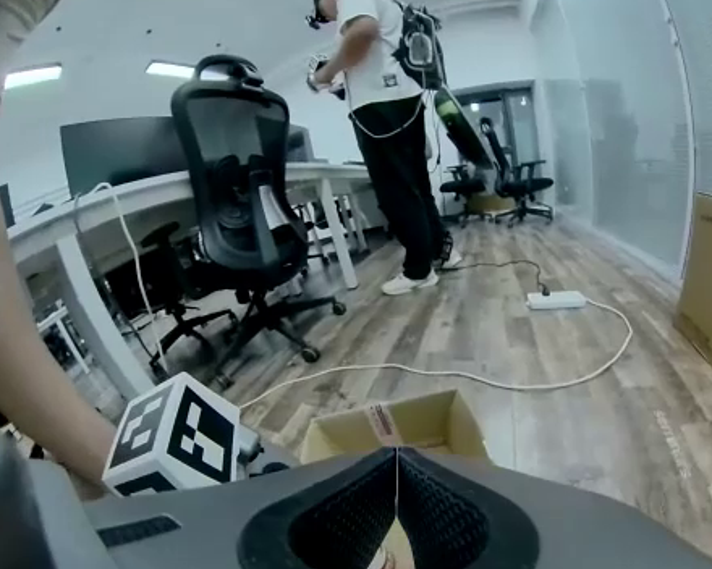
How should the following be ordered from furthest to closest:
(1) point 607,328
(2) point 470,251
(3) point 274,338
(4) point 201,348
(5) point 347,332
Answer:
(2) point 470,251, (4) point 201,348, (3) point 274,338, (5) point 347,332, (1) point 607,328

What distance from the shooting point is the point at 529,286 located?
93.3 cm

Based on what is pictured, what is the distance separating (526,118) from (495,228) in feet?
6.389

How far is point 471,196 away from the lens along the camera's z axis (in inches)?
113.07

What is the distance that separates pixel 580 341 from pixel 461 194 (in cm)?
268.9

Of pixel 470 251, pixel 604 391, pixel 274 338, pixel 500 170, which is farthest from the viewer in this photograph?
pixel 500 170

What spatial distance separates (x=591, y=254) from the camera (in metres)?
1.068

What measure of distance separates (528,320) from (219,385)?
4.136ft

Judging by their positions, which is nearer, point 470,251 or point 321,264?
point 470,251

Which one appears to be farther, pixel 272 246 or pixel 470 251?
pixel 470 251

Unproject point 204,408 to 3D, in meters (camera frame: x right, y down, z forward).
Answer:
(-0.111, 0.082, 0.151)

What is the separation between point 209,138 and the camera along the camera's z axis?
700 millimetres

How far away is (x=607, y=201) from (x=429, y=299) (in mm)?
1584

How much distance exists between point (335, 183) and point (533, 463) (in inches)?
70.71

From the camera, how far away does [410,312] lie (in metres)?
1.049

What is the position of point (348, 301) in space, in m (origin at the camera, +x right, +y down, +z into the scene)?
(-0.043, 0.096, 1.404)

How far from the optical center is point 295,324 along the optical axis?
52.29 inches

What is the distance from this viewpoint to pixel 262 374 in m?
0.937

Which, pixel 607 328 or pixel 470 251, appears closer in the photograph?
pixel 607 328

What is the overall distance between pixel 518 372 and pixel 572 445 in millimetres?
246

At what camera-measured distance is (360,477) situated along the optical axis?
0.072m

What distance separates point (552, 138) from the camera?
210.0 centimetres

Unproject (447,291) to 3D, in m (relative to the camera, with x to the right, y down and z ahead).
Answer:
(0.441, 0.028, 1.135)
